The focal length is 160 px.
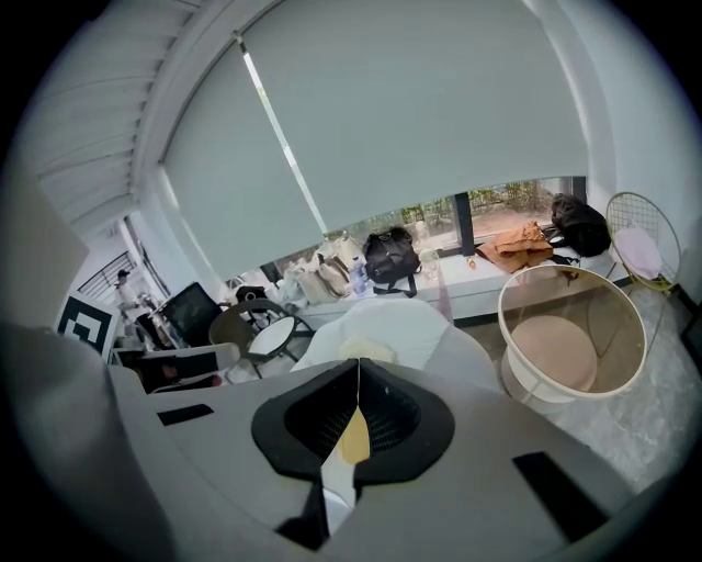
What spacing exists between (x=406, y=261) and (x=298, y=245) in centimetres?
74.6

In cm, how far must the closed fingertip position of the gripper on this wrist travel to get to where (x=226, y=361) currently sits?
12.8

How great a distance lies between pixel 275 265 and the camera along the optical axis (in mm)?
1519

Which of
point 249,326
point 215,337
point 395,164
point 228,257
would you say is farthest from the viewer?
point 228,257

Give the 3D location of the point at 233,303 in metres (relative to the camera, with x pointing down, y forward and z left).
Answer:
(0.205, 1.312, 1.177)

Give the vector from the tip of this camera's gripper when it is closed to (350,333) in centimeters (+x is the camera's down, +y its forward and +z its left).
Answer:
(18.0, 61.7, 3.4)

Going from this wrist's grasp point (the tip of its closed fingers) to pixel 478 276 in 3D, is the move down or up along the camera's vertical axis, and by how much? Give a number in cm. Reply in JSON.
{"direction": "up", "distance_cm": 8.1}

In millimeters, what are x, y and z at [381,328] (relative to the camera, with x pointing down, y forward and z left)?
(194, 660, -89)

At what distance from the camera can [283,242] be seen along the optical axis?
114.4 cm

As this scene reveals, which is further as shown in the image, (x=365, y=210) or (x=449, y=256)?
(x=449, y=256)

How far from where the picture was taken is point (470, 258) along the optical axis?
85.9 cm

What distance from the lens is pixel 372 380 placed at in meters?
0.090

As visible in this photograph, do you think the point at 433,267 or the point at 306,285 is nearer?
the point at 433,267

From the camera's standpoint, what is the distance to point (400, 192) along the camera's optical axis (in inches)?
30.72

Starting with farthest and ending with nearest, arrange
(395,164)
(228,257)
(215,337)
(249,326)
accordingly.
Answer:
(228,257), (249,326), (215,337), (395,164)

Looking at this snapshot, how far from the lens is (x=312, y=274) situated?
1003 mm

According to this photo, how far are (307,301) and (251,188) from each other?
2.965 ft

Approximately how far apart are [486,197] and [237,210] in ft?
6.049

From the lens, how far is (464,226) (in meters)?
0.819

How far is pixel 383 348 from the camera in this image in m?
0.617

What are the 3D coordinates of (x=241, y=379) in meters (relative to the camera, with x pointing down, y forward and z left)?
(0.932, 1.241, 1.121)

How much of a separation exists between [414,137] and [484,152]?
34.7 centimetres

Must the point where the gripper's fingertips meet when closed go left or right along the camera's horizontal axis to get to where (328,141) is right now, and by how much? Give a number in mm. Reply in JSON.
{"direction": "left", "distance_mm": 156}

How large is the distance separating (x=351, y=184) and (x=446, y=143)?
0.525 metres

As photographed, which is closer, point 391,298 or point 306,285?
point 391,298

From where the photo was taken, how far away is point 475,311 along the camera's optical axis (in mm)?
851

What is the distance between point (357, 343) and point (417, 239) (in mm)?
988
